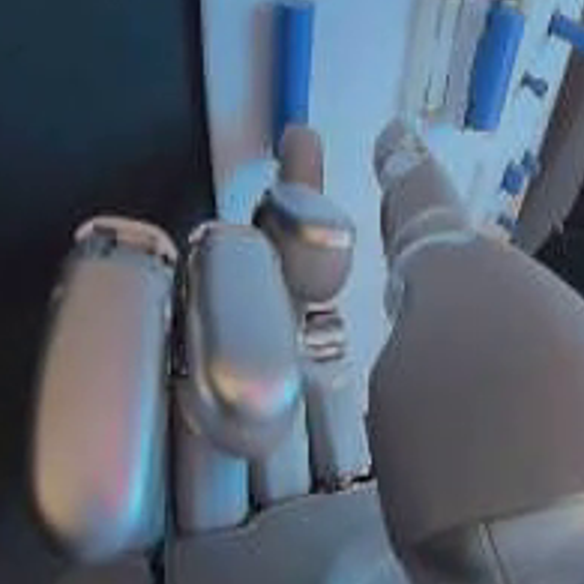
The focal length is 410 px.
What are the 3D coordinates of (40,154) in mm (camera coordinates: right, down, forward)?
(-79, -32, 111)

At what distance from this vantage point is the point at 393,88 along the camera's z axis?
0.189 meters

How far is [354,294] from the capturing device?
0.255 metres

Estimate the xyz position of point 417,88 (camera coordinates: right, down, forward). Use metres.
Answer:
(0.067, -0.089, 0.201)

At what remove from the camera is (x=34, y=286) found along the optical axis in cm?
13.0

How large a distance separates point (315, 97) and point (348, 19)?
3.0 cm

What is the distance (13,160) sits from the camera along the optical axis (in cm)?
10.7

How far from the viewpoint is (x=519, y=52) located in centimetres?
23.7

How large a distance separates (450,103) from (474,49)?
0.093 feet

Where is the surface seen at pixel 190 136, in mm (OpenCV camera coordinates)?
(-38, -44, 141)

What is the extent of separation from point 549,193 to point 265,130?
53.0cm

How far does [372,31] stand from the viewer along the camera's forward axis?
0.163 m

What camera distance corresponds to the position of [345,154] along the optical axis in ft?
0.633

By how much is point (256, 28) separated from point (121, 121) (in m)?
0.053

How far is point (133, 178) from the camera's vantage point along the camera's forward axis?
0.443ft

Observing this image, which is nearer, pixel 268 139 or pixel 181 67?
pixel 181 67

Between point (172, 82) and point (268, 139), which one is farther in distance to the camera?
point (268, 139)

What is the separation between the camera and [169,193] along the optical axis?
5.79 inches

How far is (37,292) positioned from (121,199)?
0.041m

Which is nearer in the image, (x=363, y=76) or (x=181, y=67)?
(x=181, y=67)

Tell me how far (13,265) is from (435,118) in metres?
0.207
